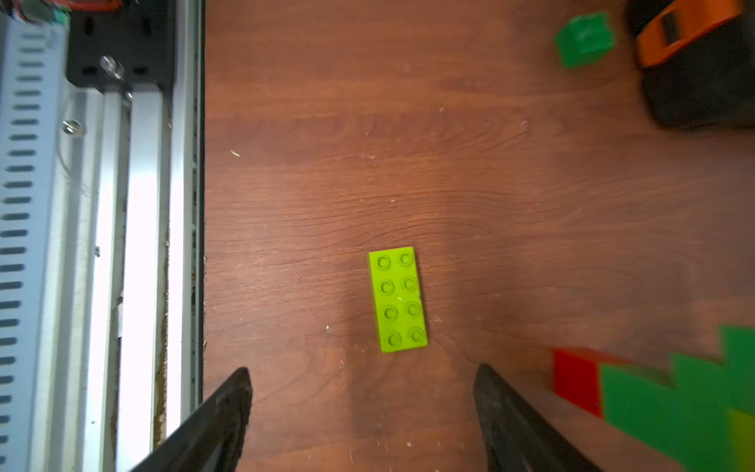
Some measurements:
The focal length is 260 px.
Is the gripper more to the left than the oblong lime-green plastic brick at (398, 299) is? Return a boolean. True
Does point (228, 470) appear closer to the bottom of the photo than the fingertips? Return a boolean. True.
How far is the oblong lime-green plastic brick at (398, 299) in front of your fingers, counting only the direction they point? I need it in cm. 9.0cm.
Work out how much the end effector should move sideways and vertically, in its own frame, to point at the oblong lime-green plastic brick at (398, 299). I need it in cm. 2.3cm right; 4.0cm down.
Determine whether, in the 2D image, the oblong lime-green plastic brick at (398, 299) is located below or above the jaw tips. Above.
